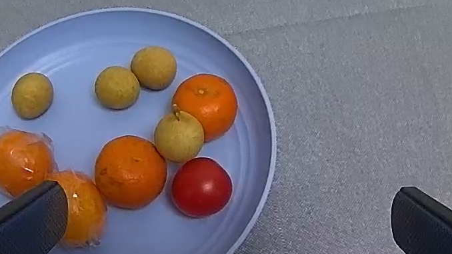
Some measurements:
Operator: In a photo editor, should I drag the yellow-green fruit near (33, 91) right or left to bring it horizontally closer to the small yellow fruit near (151, 65)?
Robot: Right.
Operator: From the camera's view, does putting your hand on the right side of the yellow-green fruit near (33, 91) and pushing move the yellow-green fruit near (33, 91) toward the orange near (129, 167)?
Robot: No.
Operator: Taking the top-left corner as the origin, which would have the minimum y pixel coordinate, the yellow-green fruit near (33, 91) or the orange near (129, 167)?
Robot: The yellow-green fruit.
